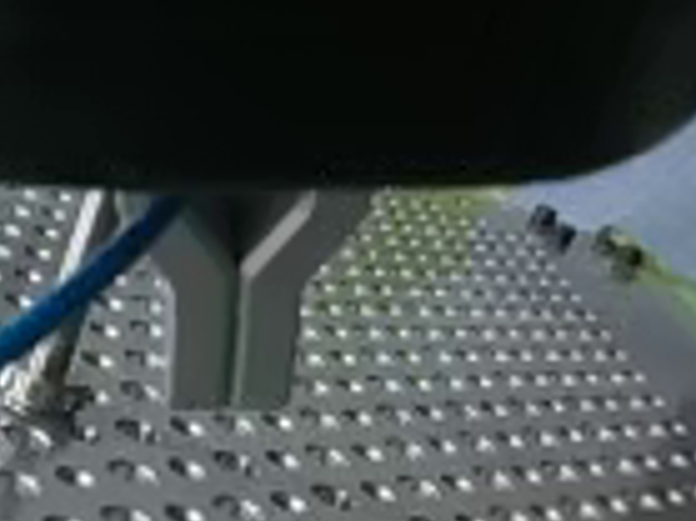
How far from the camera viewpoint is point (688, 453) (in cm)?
41.9

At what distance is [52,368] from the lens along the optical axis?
274mm

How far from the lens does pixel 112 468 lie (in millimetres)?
268

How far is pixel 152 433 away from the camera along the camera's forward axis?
0.947ft

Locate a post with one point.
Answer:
(52, 353)

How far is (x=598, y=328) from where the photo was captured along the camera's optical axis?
1.701 ft

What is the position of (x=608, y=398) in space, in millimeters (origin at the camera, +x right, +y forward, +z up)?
(71, 440, -39)

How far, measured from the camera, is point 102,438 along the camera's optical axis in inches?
10.86

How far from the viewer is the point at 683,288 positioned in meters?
0.654

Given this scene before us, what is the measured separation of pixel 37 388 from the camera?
0.273m
